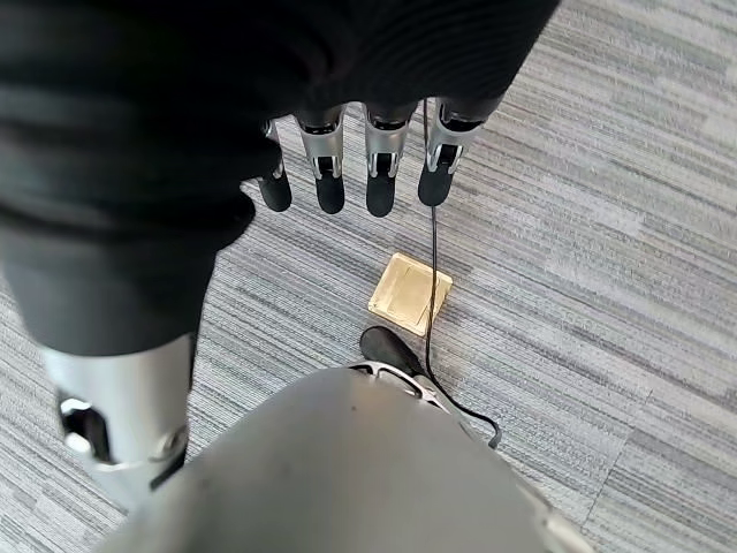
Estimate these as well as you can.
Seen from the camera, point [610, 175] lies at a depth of 580 millimeters.
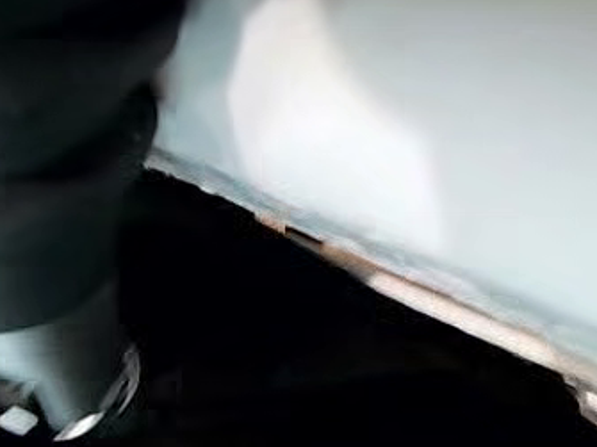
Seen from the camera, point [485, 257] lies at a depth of 68 millimeters.
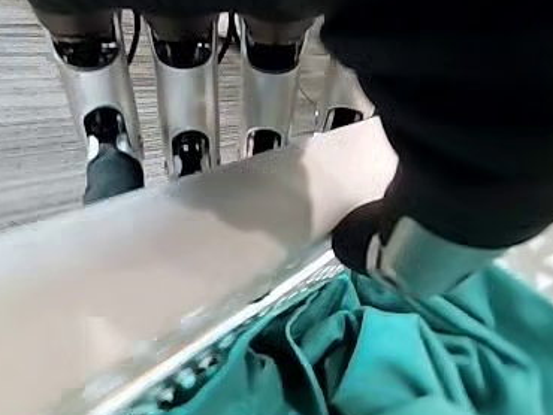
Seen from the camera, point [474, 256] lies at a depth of 98 millimeters.
